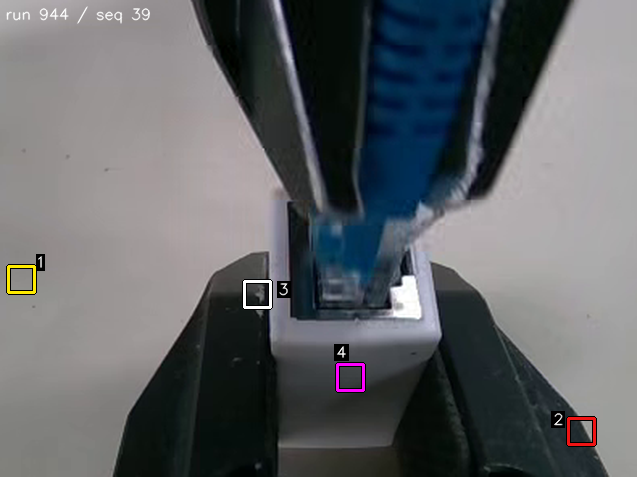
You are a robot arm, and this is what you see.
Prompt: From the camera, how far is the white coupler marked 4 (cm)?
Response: 7.4

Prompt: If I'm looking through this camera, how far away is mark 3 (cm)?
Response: 7.6

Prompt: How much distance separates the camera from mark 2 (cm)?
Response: 6.7

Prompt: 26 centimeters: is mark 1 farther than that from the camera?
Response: No.

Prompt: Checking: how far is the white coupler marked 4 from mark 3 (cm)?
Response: 1.5

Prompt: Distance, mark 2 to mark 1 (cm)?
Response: 8.9

